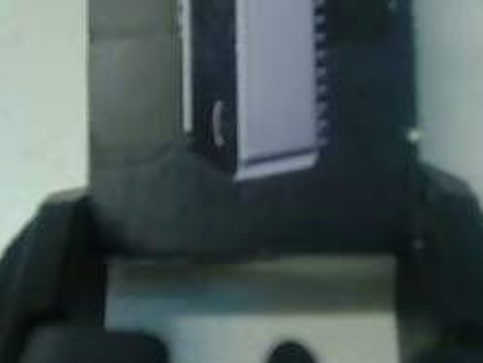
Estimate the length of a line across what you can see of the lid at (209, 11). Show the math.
Physical size ≈ 5.6 cm
Endpoints: (90, 13), (410, 10)
Size in pixels = √((410 − 90)² + (13 − 10)²) = 320 px
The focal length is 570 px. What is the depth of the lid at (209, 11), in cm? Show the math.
Depth = focal length × physical size ÷ size in pixels = 570 × 5.6 ÷ 320 = 10.0 cm
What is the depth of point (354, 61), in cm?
9.5
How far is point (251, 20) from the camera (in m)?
0.10
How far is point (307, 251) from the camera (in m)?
0.09
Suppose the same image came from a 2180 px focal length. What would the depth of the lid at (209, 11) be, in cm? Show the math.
Depth = focal length × physical size ÷ size in pixels = 2180 × 5.6 ÷ 320 = 38.1 cm
